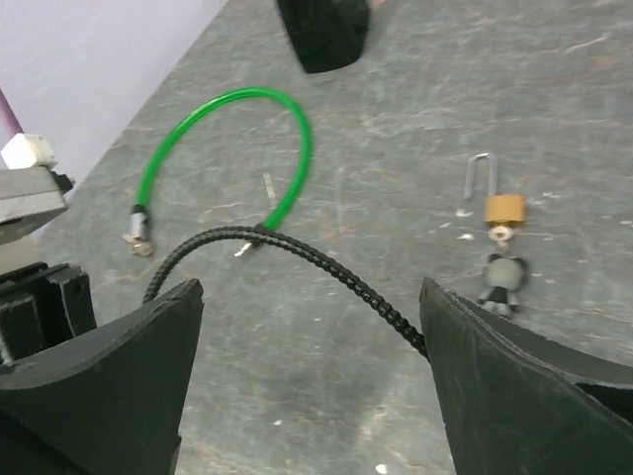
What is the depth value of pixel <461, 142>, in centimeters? 42.5
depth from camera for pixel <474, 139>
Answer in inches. 16.5
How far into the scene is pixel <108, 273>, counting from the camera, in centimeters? 56.5
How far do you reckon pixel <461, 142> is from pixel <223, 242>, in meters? 0.282
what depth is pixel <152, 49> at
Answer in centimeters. 77.7
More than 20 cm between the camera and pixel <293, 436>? yes
